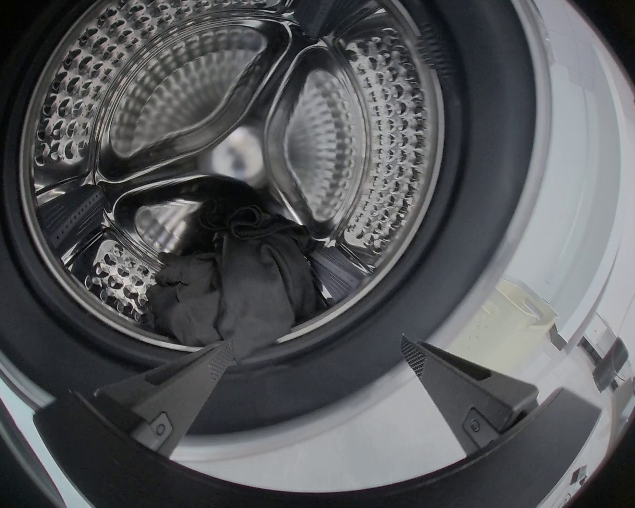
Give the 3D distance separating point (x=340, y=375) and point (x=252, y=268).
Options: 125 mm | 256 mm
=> 125 mm
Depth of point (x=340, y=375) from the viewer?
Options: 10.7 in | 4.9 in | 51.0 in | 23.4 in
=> 4.9 in
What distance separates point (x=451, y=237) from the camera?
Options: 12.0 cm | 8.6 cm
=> 12.0 cm
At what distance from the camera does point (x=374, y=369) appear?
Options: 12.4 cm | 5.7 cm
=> 12.4 cm
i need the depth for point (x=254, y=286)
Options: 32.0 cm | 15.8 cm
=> 15.8 cm
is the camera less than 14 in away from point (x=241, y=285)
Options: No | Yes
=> Yes
